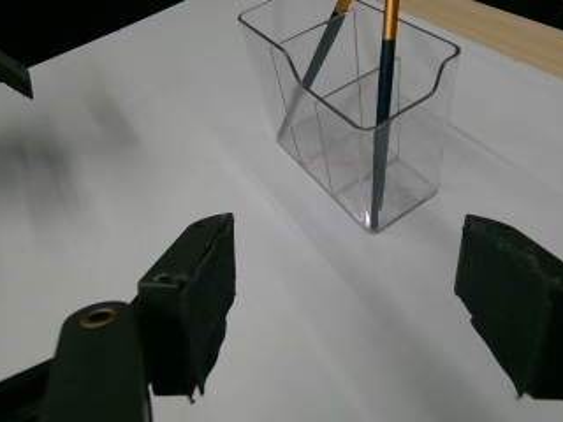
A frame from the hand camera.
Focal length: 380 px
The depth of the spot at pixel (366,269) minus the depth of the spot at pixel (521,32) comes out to -0.148 meters.
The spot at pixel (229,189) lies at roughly 0.294 meters from the camera.
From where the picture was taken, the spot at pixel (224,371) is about 0.210 meters away.
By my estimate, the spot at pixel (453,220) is 0.232 meters from the camera.
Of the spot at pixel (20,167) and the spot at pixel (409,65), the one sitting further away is the spot at pixel (20,167).
